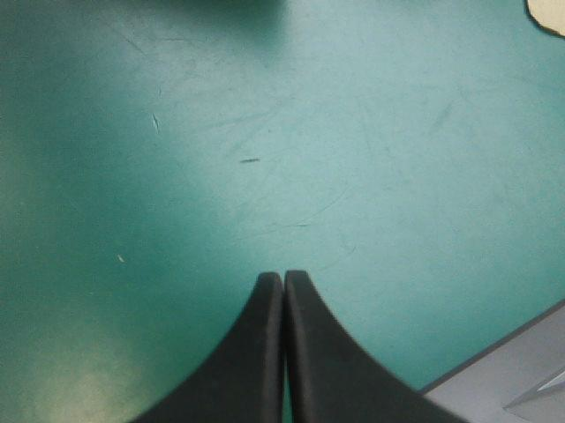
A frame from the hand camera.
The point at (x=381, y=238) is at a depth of 20.9 cm.
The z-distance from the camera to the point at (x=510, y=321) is 20.2 cm.
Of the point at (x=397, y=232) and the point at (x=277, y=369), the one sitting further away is the point at (x=397, y=232).
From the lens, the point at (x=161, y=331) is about 19.7 cm away.
